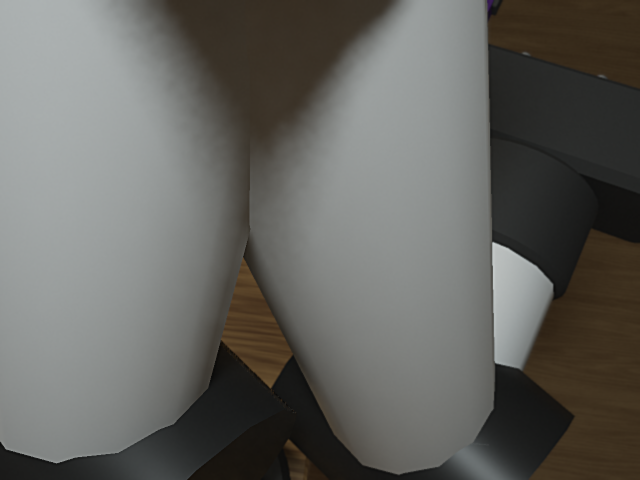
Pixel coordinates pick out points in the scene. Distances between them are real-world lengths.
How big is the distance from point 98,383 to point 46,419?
22mm

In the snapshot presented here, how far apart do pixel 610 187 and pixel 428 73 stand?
219 mm

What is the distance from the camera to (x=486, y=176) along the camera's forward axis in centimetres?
16.8

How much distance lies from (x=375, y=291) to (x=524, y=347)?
15.7cm

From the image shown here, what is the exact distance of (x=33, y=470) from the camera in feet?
0.642

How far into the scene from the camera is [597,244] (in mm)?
1352

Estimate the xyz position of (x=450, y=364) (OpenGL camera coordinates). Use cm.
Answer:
(3.5, -3.4, -21.4)

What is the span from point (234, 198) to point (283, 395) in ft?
0.560

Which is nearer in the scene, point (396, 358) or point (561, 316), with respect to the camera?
point (396, 358)

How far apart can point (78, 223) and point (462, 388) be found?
0.139m

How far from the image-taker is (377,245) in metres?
0.156

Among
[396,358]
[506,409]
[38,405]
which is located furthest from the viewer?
[506,409]

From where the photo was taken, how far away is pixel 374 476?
28.4cm

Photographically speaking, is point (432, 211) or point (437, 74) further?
point (432, 211)

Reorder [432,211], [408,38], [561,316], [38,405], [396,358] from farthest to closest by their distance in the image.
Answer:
[561,316] → [396,358] → [38,405] → [432,211] → [408,38]

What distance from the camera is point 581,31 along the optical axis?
1.561 m

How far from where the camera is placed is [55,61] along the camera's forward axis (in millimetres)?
104

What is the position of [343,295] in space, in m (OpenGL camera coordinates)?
(0.005, -0.012, -0.172)

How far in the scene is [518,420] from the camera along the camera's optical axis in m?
0.279

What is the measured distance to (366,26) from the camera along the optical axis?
112 mm

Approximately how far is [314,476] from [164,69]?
113.7cm

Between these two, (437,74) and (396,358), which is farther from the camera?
(396,358)

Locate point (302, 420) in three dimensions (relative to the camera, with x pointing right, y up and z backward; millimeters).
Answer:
(-7, -68, -297)
